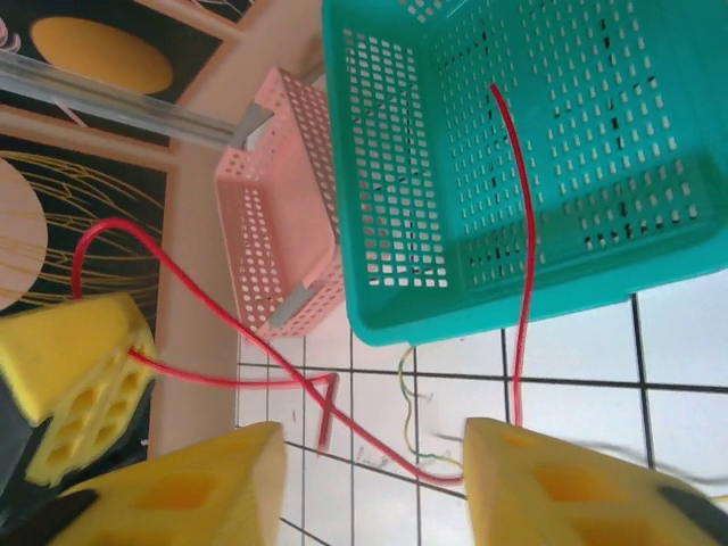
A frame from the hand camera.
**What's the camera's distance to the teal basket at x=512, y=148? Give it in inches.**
Relative to the camera, the teal basket at x=512, y=148 sits at a depth of 14.5 inches.

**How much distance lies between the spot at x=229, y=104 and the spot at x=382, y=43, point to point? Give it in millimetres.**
distance from the spot at x=229, y=104 to the spot at x=382, y=43 is roughly 424 millimetres

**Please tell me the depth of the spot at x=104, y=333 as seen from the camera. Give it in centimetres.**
Looking through the camera, the spot at x=104, y=333 is about 14.0 centimetres away.

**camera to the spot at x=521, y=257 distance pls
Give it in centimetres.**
From the viewpoint of this photo, the spot at x=521, y=257 is 35.3 centimetres away.

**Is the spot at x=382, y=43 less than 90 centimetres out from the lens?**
Yes

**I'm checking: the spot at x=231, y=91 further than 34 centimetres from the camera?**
Yes

